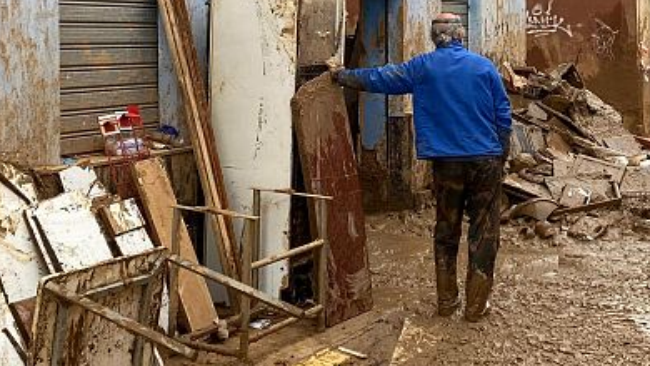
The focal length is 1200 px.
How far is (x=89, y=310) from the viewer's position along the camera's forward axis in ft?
15.4

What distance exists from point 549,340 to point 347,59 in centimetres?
470

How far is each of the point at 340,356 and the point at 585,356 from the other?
132 cm

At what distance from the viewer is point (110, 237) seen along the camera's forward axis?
6.36m

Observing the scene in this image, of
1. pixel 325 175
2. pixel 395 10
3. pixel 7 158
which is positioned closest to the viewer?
pixel 7 158

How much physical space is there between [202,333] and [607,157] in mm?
6995

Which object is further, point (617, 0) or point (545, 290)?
point (617, 0)

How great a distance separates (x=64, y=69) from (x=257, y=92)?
3.80 ft

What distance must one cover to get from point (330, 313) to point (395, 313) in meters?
0.56

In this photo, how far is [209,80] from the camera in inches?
297

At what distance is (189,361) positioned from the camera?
21.0 ft

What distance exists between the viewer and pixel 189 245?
7061mm

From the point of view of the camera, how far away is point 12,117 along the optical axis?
6244 millimetres

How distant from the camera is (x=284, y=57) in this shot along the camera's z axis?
7.26 metres

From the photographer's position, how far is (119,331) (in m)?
5.04

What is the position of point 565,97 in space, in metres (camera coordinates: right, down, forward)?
(2.74, -0.98, 13.54)

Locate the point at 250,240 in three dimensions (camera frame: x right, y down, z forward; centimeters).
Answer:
(-43, 33, 698)

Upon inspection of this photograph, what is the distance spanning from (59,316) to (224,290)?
281 cm

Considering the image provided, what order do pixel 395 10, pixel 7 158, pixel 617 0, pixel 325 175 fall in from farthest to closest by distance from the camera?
pixel 617 0 > pixel 395 10 > pixel 325 175 > pixel 7 158

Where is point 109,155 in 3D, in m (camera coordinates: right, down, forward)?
(-1.25, -0.16, 6.98)

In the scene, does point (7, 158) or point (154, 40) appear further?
point (154, 40)

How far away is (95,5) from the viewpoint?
281 inches

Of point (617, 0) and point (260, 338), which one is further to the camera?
point (617, 0)
